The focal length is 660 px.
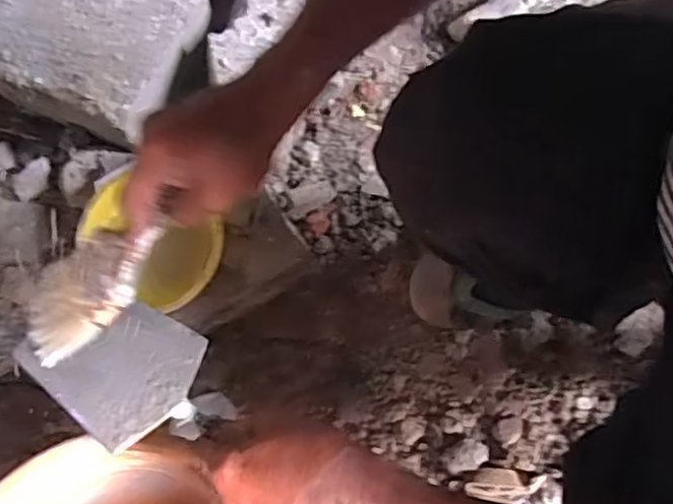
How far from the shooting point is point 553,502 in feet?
2.19

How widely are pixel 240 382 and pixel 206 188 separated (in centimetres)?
37.9

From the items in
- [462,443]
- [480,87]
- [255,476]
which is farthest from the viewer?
[462,443]

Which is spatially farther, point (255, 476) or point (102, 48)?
point (102, 48)

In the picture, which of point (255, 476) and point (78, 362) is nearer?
point (255, 476)

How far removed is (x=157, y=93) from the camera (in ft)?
2.37

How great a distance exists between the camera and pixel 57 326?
469 mm

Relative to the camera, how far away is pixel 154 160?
1.275 ft

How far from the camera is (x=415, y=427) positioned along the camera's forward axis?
0.71 metres

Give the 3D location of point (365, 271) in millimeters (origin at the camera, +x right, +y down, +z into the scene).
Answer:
(33, 22, 750)

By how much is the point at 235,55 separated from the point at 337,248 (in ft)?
0.81

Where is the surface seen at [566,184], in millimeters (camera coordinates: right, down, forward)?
(116, -34, 335)

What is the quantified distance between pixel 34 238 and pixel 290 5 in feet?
1.32

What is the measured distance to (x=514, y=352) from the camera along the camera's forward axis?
714 mm

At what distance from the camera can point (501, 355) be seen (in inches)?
28.15

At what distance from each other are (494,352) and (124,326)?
0.41 metres

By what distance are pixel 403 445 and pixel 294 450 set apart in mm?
342

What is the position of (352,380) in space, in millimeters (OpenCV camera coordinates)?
(17, 141, 729)

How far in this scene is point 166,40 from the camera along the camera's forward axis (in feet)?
2.40

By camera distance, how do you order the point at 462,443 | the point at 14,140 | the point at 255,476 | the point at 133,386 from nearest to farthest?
the point at 255,476
the point at 133,386
the point at 462,443
the point at 14,140

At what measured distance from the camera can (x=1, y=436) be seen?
0.70 m

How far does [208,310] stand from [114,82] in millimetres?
272

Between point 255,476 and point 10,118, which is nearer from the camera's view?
point 255,476
